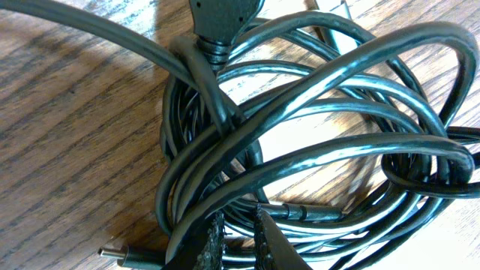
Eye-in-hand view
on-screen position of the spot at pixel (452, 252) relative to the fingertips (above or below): below
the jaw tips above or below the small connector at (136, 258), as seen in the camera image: above
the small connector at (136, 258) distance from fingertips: 40 millimeters
